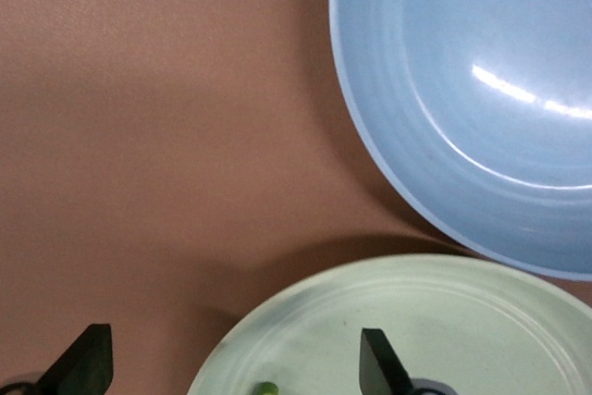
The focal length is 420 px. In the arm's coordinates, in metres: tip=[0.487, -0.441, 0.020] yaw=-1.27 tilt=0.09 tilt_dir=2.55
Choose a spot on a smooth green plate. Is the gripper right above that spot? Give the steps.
Smooth green plate: at (476, 325)
Where the gripper would land: (238, 343)
Gap right in the picture ≈ 0.100 m
Gap up in the picture ≈ 0.001 m
Picture right, in the arm's axes = (cos(yaw), sin(yaw)) = (cos(-1.27), sin(-1.27)) = (0.296, -0.955)
Picture up, in the arm's axes = (-sin(yaw), cos(yaw)) = (0.955, 0.296)
Move = gap right × picture right + gap up × picture up = 0.100 × (0.296, -0.955) + 0.001 × (0.955, 0.296) = (0.031, -0.095) m
New position = tip + move = (0.487, -0.441) + (0.031, -0.095) = (0.518, -0.536) m
Length of the move = √(0.031² + (-0.095)²) = 0.100 m
Lined up (within 0.02 m)? 0.100 ≥ 0.02, so no
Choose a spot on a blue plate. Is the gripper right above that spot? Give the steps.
Blue plate: at (469, 28)
Where the gripper would land: (238, 343)
Gap right in the picture ≈ 0.090 m
Gap up in the picture ≈ 0.121 m
Picture right, in the arm's axes = (cos(yaw), sin(yaw)) = (cos(-1.27), sin(-1.27)) = (0.296, -0.955)
Picture up, in the arm's axes = (-sin(yaw), cos(yaw)) = (0.955, 0.296)
Move = gap right × picture right + gap up × picture up = 0.090 × (0.296, -0.955) + 0.121 × (0.955, 0.296) = (0.142, -0.050) m
New position = tip + move = (0.487, -0.441) + (0.142, -0.050) = (0.629, -0.491) m
Length of the move = √(0.142² + (-0.050)²) = 0.151 m
Lined up (within 0.02 m)? 0.151 ≥ 0.02, so no
